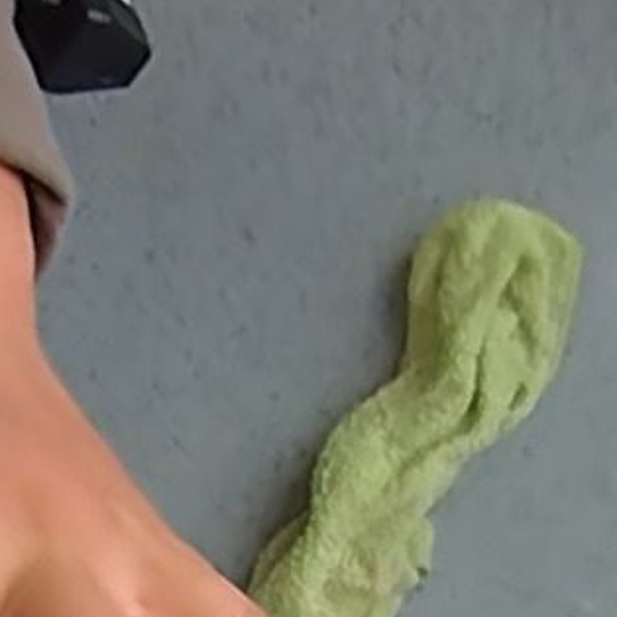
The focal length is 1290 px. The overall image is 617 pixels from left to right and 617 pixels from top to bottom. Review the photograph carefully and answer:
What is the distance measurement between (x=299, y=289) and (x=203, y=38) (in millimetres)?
119

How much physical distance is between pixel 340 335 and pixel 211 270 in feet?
0.195

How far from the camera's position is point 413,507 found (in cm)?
46.0

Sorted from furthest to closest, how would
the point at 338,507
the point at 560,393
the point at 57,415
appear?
the point at 560,393 → the point at 338,507 → the point at 57,415

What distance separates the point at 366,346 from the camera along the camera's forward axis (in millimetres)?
514

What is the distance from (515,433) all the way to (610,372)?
0.045 meters

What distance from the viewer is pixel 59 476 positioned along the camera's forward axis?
247 millimetres

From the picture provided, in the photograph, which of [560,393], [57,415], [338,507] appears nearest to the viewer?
[57,415]

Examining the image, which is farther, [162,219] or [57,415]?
[162,219]

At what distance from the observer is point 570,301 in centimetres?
51.2

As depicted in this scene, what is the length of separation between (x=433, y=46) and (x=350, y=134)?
5.3 centimetres

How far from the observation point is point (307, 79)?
54.5 cm

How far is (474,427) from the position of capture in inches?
18.56

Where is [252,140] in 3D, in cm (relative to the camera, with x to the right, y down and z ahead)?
(-2.3, -7.0, 53.9)

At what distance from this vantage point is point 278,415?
0.510 metres

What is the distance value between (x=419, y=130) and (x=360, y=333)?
9.0cm

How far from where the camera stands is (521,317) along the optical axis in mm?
497

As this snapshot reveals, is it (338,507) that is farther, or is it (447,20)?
(447,20)

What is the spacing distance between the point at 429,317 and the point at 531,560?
102 mm

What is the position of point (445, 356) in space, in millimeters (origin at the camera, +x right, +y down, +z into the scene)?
(51, 18, 477)

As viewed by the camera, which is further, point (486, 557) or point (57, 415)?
point (486, 557)

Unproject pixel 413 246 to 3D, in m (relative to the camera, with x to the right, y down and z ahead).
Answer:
(0.043, -0.025, 0.522)

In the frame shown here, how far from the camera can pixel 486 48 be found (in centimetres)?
54.7
